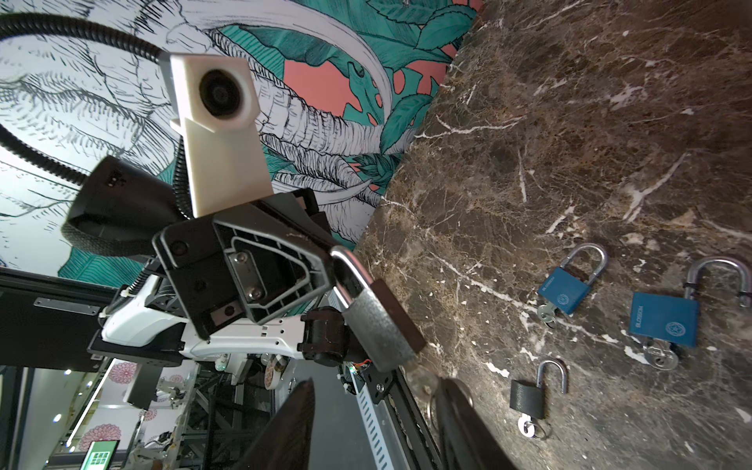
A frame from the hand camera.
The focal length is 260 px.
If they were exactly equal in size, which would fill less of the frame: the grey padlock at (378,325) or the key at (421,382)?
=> the key
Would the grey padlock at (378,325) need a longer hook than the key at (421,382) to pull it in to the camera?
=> no
